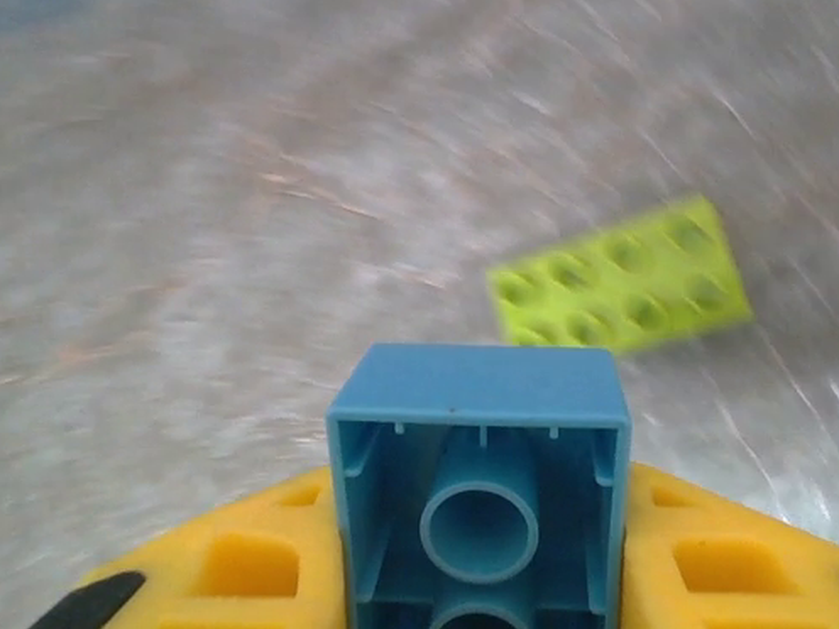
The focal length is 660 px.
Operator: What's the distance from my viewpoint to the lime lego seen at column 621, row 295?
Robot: Looks like 175 millimeters.
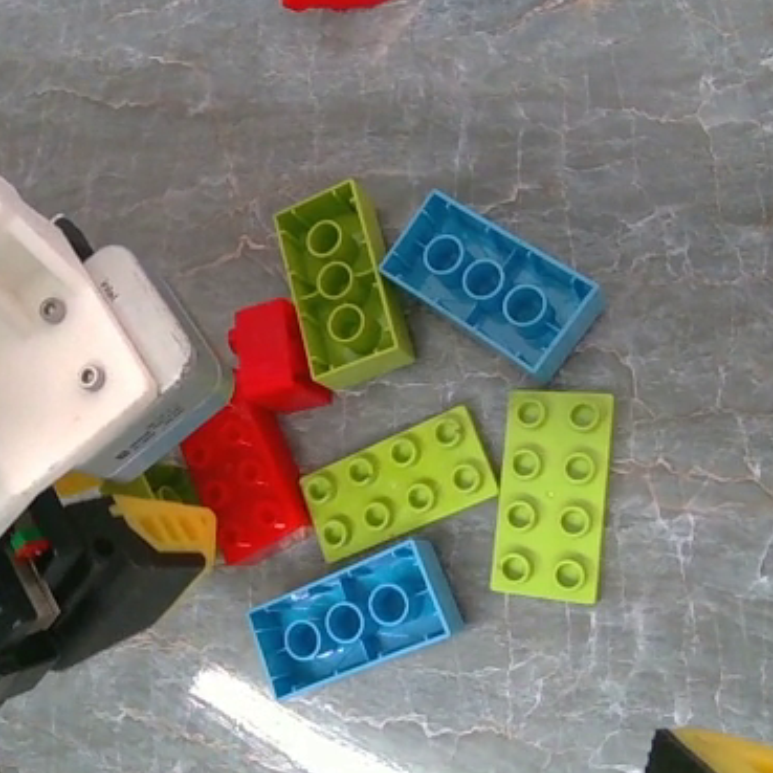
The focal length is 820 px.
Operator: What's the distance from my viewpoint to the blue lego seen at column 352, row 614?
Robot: Looks like 269 millimeters.
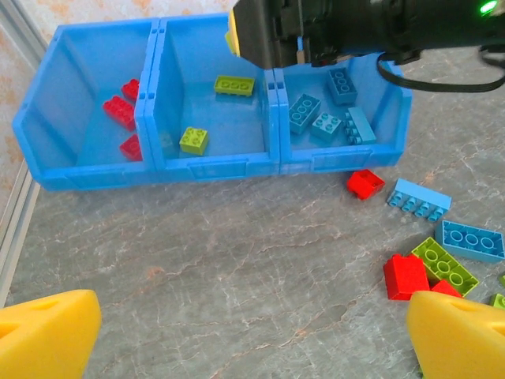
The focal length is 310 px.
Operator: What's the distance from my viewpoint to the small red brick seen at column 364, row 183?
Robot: Looks like 380 millimeters.
